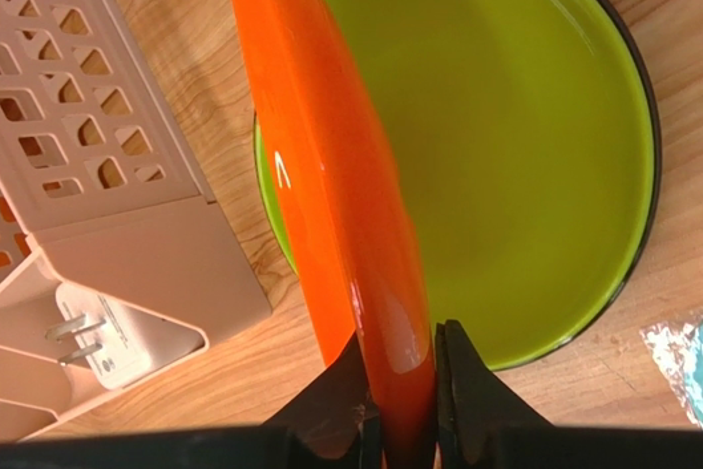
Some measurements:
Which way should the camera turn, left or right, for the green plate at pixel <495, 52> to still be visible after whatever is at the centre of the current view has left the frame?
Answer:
right
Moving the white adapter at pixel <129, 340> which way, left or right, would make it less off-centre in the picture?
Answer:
right
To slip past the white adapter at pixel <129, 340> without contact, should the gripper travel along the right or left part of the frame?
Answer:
right
